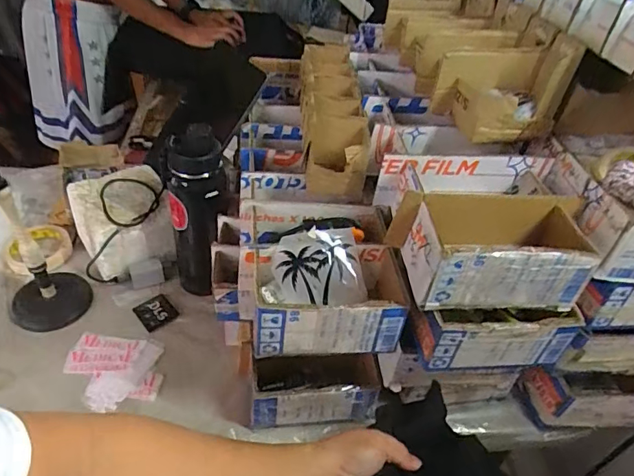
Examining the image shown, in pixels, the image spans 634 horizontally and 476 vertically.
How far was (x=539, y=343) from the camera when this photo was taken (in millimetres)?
495

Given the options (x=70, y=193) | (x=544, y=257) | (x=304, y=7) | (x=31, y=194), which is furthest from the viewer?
(x=304, y=7)

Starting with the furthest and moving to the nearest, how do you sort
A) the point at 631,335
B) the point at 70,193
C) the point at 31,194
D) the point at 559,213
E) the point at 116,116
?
1. the point at 116,116
2. the point at 31,194
3. the point at 70,193
4. the point at 631,335
5. the point at 559,213

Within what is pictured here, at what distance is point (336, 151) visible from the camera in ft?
2.065

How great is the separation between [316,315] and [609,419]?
448mm

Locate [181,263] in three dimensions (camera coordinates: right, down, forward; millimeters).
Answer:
(-226, 43, 811)

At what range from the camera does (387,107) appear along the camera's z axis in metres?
0.645

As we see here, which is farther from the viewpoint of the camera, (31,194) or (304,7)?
(304,7)

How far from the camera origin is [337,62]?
2.534 feet

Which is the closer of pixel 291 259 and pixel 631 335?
pixel 291 259

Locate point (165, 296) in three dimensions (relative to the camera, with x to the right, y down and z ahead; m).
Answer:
(-0.241, 0.093, 0.772)

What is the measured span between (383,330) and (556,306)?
0.557 ft

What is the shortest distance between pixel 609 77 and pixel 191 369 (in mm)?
635

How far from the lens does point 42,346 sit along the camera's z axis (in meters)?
0.689

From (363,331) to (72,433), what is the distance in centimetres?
27.1

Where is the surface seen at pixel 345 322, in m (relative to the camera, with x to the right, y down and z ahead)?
(0.028, 0.083, 0.478)

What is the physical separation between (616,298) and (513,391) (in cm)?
22.9

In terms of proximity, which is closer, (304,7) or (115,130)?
(115,130)

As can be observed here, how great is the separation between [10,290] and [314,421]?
1.734ft

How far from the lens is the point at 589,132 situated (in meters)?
0.612

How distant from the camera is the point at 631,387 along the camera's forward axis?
62.8 cm

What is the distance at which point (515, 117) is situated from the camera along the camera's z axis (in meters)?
0.534

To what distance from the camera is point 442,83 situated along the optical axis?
0.558 m
